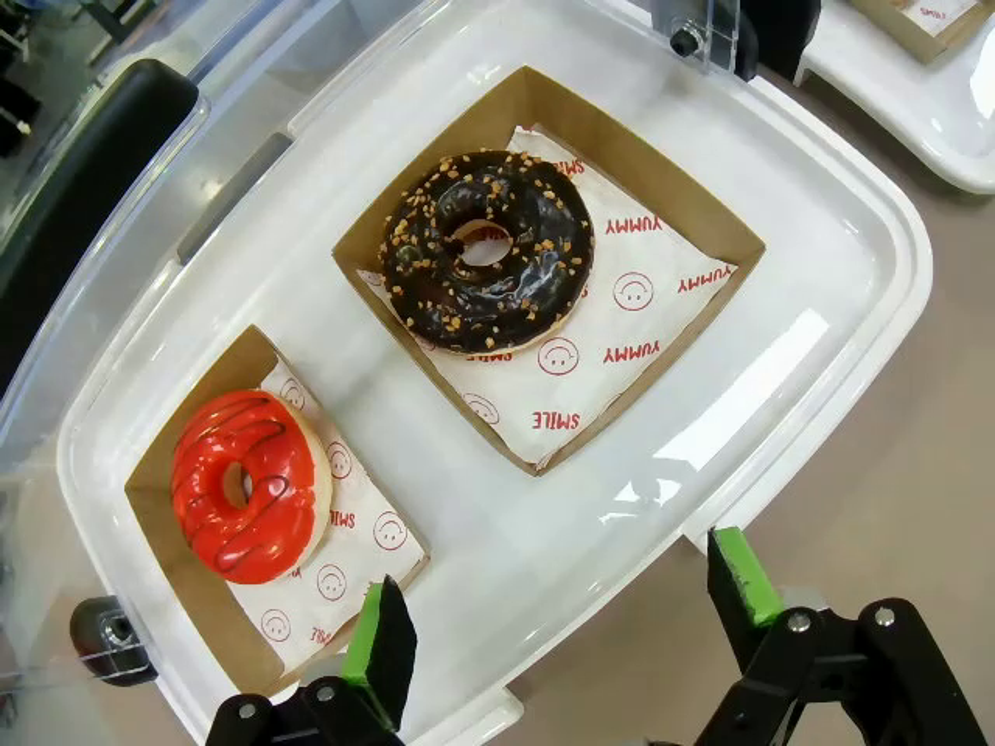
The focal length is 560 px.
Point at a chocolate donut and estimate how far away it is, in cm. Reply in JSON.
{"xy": [464, 306], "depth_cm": 22.4}
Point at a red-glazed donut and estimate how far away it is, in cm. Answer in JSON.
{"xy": [257, 543], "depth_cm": 23.5}
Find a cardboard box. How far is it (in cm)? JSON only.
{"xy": [526, 100], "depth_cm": 24.8}
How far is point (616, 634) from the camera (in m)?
0.23
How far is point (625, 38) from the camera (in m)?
0.25
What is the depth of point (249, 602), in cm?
26.0
